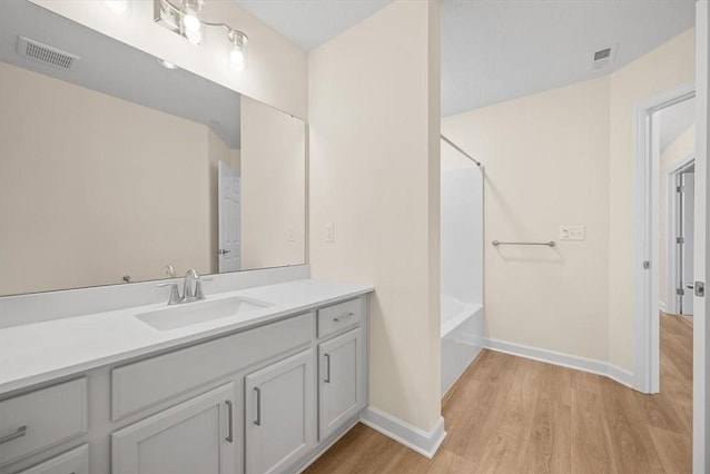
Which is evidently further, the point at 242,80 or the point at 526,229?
the point at 526,229

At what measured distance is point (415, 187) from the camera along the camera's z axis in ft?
5.08

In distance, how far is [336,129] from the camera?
1.90 meters

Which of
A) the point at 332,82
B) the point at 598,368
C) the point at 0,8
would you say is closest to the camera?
the point at 0,8

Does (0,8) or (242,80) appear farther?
(242,80)

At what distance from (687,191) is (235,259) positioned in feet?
19.0

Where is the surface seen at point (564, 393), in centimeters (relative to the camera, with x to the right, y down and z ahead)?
(147, 109, 206)

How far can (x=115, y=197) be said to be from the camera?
124 centimetres

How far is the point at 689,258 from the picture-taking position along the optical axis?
13.2 feet

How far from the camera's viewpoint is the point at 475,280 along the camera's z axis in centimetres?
290

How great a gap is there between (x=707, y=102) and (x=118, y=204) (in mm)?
2209

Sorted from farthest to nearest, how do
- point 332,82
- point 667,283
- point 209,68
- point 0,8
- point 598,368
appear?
point 667,283
point 598,368
point 332,82
point 209,68
point 0,8

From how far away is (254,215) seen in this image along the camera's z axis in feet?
5.99

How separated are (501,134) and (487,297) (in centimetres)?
157

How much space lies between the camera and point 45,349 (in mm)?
800

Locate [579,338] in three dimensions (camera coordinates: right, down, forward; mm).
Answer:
(1862, 845, 2449)

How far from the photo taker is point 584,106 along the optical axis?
7.92 ft

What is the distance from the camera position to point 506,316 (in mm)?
2781

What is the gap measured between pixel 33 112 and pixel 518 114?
3199 millimetres

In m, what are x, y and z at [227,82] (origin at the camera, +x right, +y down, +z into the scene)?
(-0.71, -0.86, 1.64)

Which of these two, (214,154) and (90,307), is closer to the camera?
(90,307)

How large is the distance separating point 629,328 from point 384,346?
1.93m

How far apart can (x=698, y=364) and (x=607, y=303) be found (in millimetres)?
1609
